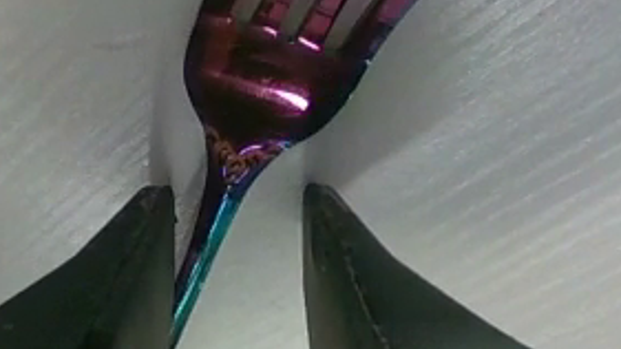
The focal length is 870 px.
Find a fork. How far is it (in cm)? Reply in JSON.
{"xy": [270, 76], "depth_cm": 12.6}
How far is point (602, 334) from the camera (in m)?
0.160
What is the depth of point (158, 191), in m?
0.141
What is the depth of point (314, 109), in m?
0.129
